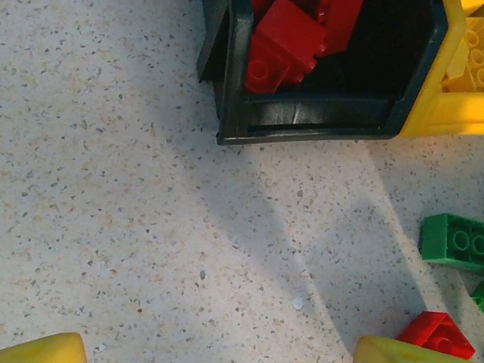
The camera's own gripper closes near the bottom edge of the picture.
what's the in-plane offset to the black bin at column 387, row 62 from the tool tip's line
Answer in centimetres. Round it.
10 right; 6 up
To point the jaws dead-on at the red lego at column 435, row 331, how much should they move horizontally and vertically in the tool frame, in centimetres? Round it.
14 right; 9 down
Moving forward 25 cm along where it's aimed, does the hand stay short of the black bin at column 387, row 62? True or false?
false
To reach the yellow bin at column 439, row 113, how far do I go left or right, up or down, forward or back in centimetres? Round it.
14 right; 3 up; 17 forward
